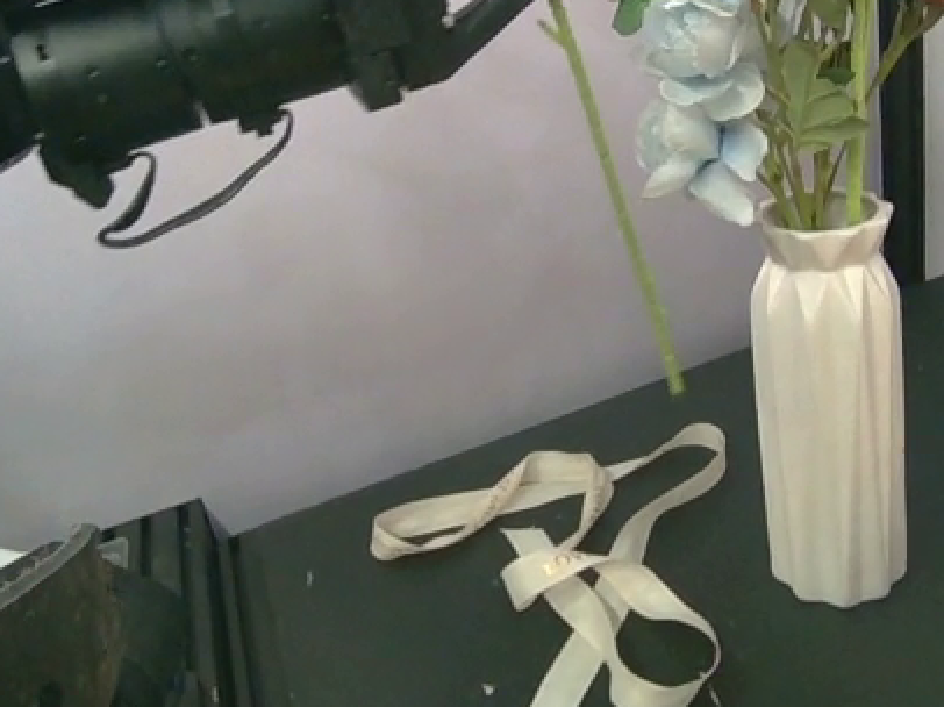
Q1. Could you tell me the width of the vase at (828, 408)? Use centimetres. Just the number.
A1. 7.9

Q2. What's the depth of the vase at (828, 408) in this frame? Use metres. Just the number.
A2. 0.486

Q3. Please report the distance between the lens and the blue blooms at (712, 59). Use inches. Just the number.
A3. 15.8

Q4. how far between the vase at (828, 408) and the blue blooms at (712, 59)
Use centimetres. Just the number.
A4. 20.4

